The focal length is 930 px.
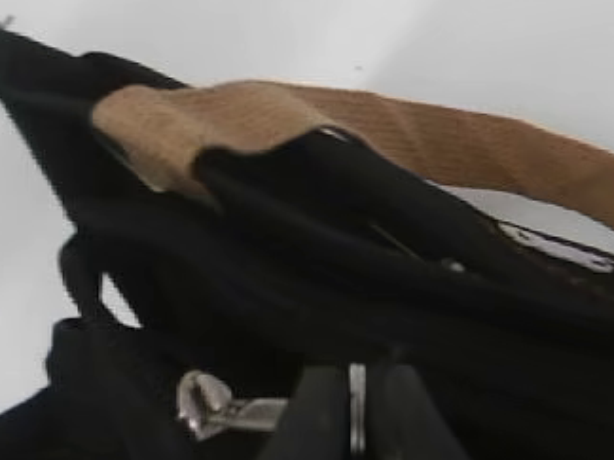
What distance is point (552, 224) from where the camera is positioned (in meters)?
0.328

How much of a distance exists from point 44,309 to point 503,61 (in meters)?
0.220

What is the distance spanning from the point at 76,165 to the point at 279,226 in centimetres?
5.3

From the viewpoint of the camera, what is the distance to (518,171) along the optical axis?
0.305 m

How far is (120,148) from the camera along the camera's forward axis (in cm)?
20.3

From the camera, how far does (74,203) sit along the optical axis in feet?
0.702

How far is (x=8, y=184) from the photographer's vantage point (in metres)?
0.432

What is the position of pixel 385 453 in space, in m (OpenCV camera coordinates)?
(0.008, 0.023, 0.094)

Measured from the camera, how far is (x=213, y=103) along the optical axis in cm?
21.1

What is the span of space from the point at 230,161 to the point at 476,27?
20.3 centimetres

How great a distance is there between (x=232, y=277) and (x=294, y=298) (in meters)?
0.014

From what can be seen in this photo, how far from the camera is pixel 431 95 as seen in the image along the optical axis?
37.1 cm

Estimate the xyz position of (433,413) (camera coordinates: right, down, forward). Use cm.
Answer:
(1.4, 2.1, 10.2)

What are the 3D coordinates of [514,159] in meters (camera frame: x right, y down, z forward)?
(0.068, -0.023, 0.303)

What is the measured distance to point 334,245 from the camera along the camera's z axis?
19.1 cm

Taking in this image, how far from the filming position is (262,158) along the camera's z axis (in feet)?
0.670

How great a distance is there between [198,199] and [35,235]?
0.238 meters
